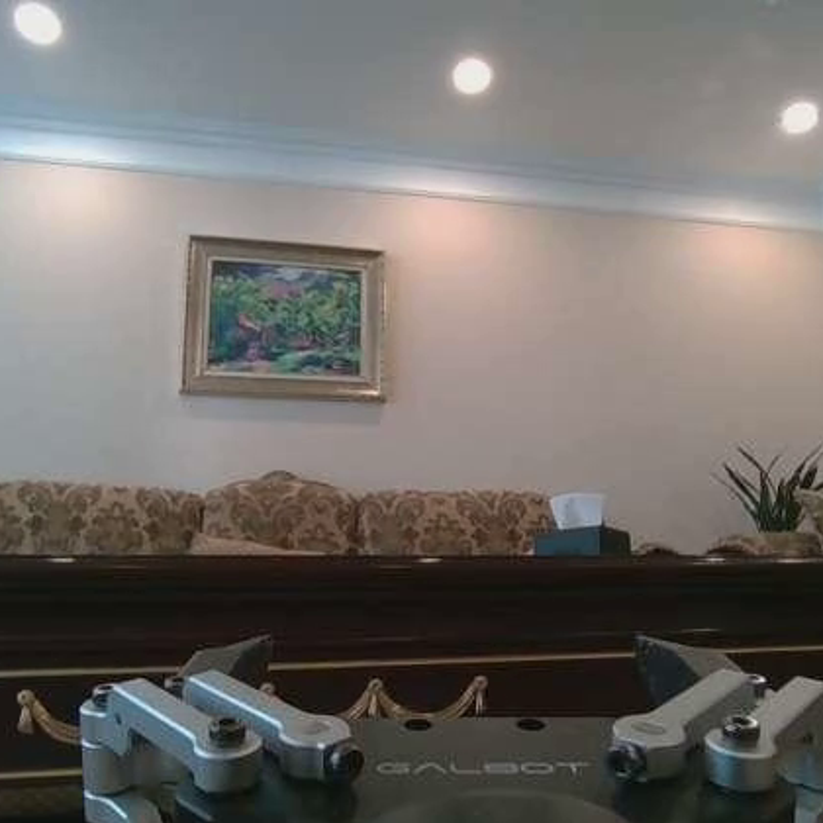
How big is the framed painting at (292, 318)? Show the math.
True span ≈ 78.5 cm
Endpoints: (186, 314), (384, 323)
Apparent span = √((384 - 186)² + (323 - 314)²) = 198 px
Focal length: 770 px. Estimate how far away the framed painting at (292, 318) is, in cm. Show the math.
Depth = focal length · true span / apparent span = 770 · 78.5 / 198 = 305.3 cm
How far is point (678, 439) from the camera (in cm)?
331.9
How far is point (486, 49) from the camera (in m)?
2.818
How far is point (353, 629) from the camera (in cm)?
77.4
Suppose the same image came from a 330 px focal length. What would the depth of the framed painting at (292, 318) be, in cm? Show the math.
Depth = focal length · true span / apparent span = 330 · 78.5 / 198 = 130.8 cm
